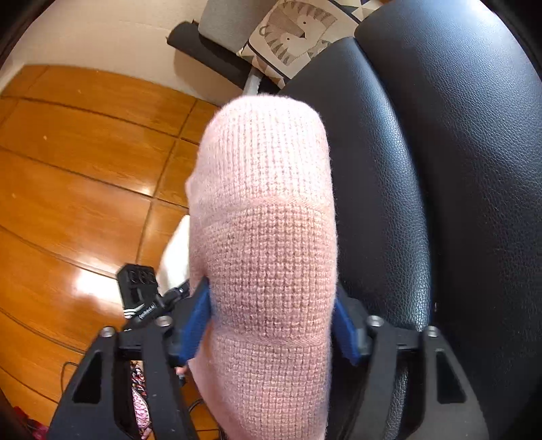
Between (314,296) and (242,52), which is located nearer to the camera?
(314,296)

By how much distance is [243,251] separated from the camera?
0.294 ft

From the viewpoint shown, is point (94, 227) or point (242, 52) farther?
point (94, 227)

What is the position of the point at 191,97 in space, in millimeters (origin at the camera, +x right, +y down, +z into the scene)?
(-508, -865, 1135)

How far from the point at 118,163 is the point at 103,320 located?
0.730 metres

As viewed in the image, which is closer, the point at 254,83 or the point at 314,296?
the point at 314,296

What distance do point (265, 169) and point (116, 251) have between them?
2.997 ft

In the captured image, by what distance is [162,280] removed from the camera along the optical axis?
1.344 ft

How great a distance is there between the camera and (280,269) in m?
0.085

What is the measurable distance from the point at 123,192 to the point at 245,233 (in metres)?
0.981

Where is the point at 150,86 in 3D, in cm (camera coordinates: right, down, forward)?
(-76.6, -92.3, 98.3)

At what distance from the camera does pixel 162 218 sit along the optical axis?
2.891 feet

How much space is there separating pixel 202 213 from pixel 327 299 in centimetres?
7.7

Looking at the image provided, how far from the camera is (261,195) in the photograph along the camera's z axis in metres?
0.089

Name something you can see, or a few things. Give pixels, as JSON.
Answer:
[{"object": "wooden floor", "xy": [85, 169]}]

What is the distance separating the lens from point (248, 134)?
0.310 feet

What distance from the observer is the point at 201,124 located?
113.0 cm

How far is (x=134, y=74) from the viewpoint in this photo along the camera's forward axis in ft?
2.844
